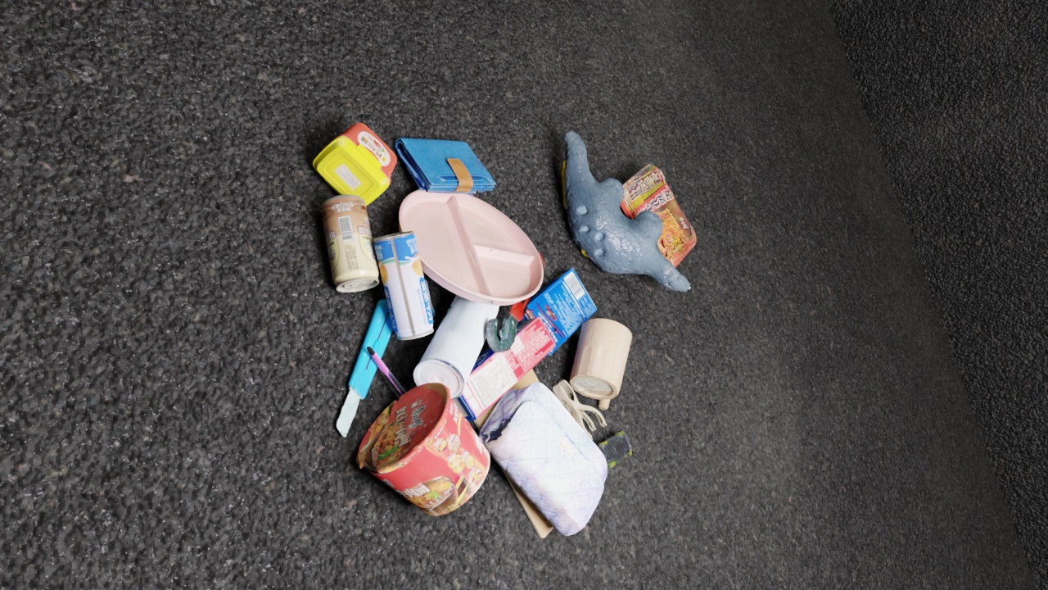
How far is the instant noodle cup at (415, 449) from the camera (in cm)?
91.2
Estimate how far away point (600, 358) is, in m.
1.167
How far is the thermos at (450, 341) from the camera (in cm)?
102.6
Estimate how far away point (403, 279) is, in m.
0.945
